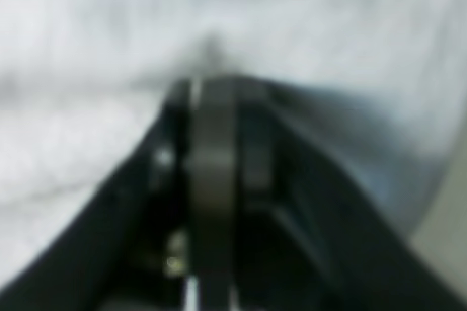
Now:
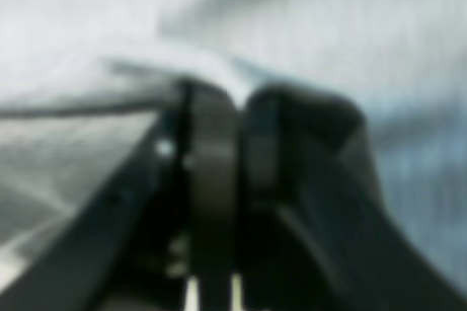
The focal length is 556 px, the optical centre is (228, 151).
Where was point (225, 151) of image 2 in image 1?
moved
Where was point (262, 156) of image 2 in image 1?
on the gripper
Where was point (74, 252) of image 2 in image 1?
on the gripper
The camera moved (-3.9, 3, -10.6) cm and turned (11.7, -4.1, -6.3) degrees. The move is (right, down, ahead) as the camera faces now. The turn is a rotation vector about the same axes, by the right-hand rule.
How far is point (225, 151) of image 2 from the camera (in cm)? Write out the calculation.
In image 1: it moved, so can't triangulate
Depth ≈ 9.3 cm
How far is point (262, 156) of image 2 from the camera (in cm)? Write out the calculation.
In image 1: it moves with the camera, so can't triangulate
Depth ≈ 9.3 cm
